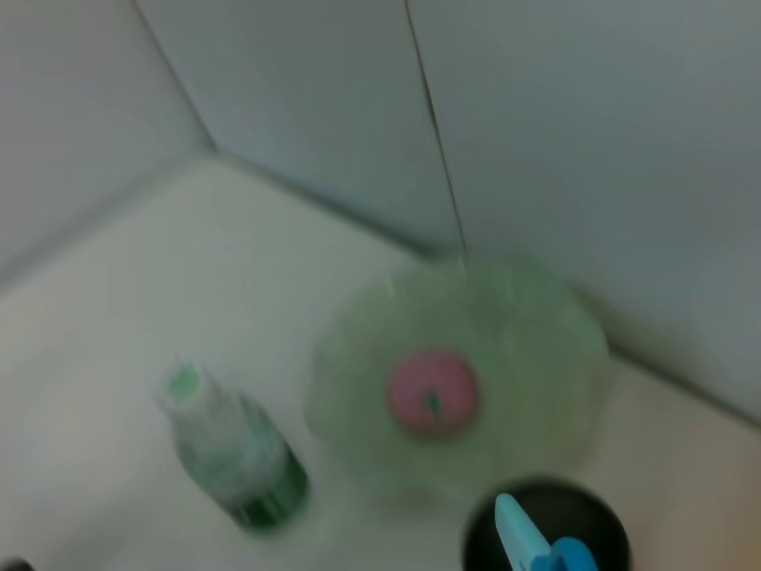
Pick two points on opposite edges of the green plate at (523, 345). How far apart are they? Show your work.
True size: about 21.5 cm
Opposite edges: (312, 432), (597, 324)
Size in the image = sqrt((597 - 312)^2 + (432 - 324)^2) = 305 px
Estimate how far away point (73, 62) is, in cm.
75.1
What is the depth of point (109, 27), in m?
0.76
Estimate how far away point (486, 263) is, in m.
0.58
